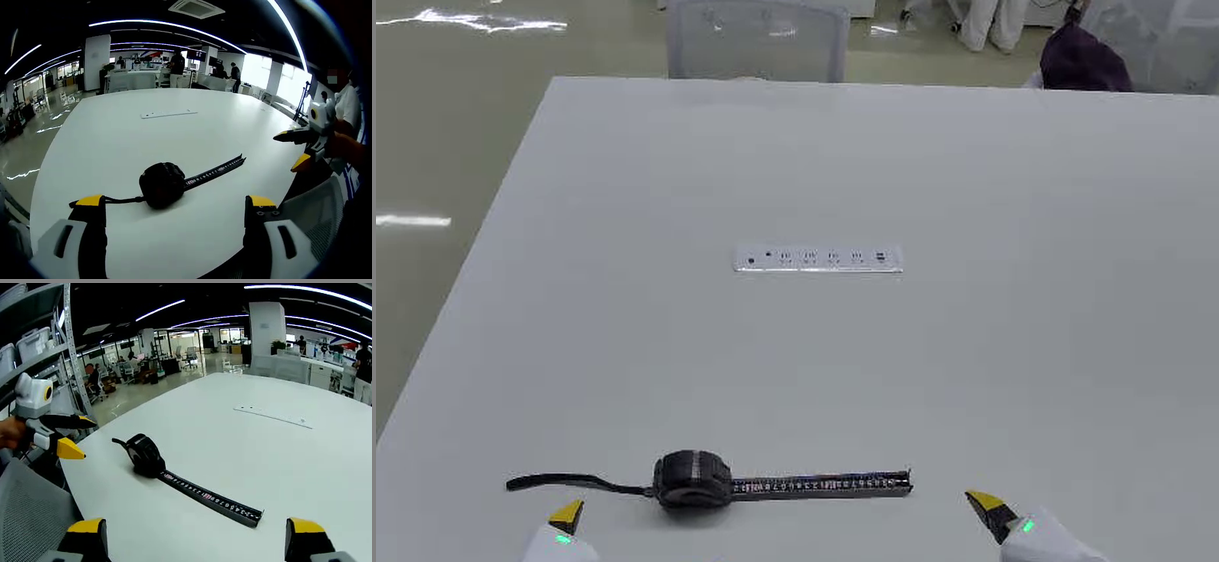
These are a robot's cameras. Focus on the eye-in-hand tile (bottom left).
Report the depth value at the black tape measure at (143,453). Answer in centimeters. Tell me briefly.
From the lens, the black tape measure at (143,453) is about 32.1 cm away.

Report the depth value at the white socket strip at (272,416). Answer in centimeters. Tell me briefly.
From the lens, the white socket strip at (272,416) is about 49.9 cm away.

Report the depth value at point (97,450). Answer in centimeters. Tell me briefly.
From the lens, point (97,450) is about 48.8 cm away.

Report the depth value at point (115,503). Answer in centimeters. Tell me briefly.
From the lens, point (115,503) is about 28.6 cm away.

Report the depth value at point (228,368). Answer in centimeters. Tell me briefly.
From the lens, point (228,368) is about 480.3 cm away.

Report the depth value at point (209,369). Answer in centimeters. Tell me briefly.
From the lens, point (209,369) is about 498.7 cm away.

